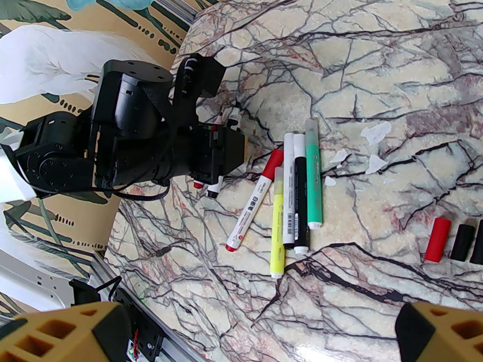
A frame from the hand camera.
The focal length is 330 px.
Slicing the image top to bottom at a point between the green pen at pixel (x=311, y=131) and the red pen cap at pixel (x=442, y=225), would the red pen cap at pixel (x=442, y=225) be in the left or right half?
right

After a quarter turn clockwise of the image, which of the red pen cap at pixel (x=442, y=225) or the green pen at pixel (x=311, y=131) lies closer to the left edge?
the red pen cap

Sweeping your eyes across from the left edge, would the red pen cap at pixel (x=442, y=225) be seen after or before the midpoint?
after

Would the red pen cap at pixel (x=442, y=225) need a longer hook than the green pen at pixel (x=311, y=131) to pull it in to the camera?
no

